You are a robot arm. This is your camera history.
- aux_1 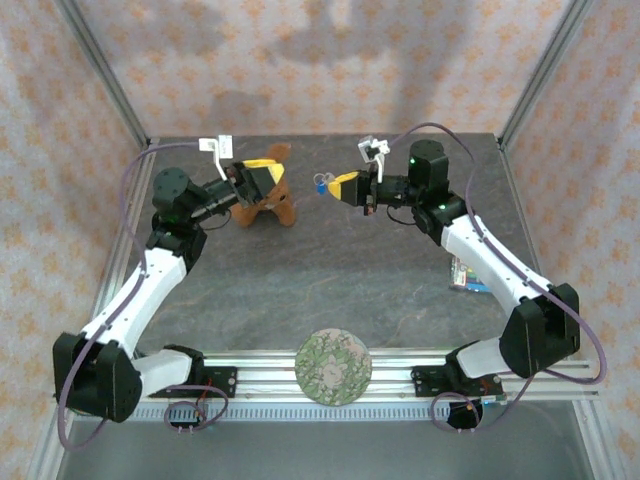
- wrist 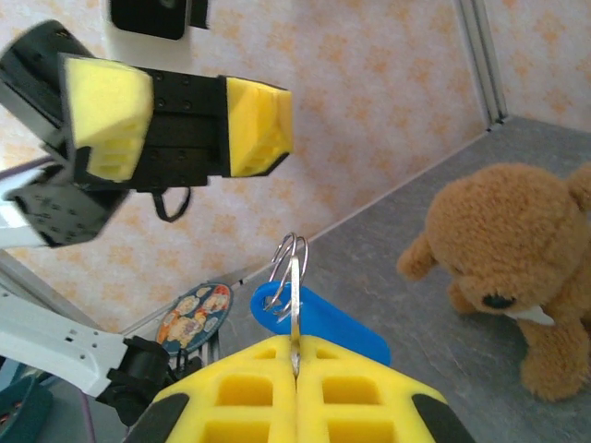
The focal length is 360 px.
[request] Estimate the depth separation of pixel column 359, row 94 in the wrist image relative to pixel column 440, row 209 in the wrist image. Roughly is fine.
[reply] 40 centimetres
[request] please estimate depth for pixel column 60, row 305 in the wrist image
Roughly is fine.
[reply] 73 centimetres
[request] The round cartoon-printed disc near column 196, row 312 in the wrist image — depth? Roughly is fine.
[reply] 73 centimetres
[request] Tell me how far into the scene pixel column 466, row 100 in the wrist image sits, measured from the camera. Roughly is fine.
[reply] 76 centimetres
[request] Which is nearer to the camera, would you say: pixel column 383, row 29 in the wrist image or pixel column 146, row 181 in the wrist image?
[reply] pixel column 146, row 181 in the wrist image
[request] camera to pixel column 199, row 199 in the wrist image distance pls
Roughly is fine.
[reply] 73 centimetres
